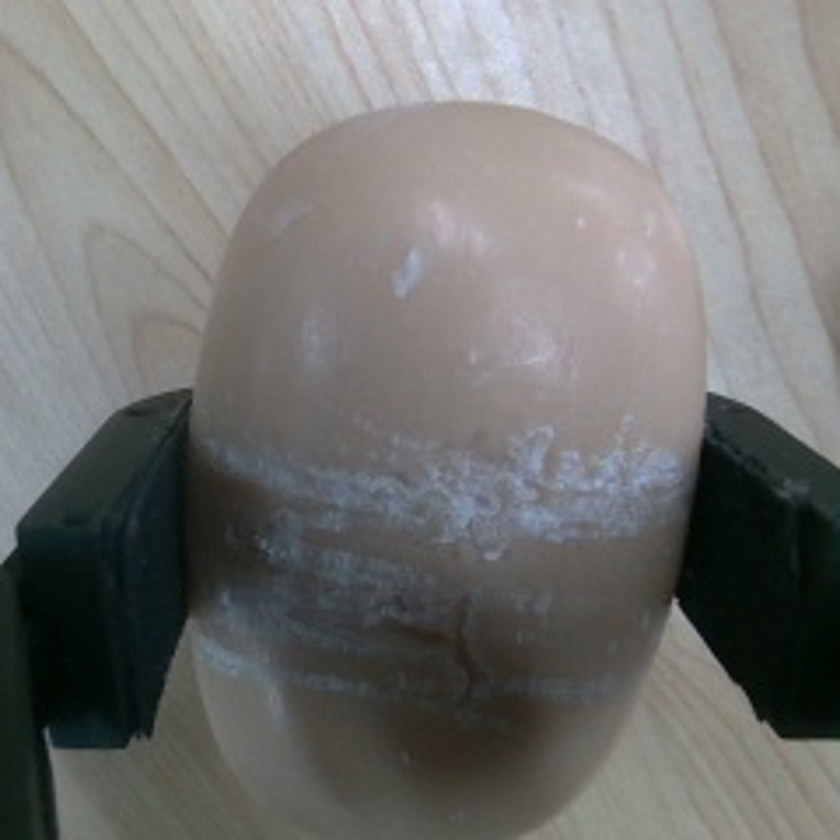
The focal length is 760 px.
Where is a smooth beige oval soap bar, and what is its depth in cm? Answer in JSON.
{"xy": [449, 418], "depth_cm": 7.1}
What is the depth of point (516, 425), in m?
0.072
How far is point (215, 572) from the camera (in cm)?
8.3
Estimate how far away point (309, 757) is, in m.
0.083
